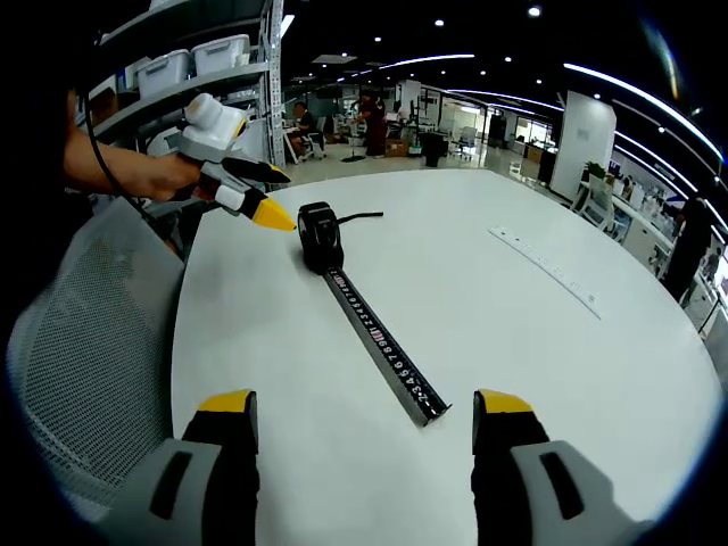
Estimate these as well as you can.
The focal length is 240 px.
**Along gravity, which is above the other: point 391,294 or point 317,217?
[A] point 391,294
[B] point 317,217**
B

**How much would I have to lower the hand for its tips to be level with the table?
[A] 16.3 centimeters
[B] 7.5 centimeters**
B

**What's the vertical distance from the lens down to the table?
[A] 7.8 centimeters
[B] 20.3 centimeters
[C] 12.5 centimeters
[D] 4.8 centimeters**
B

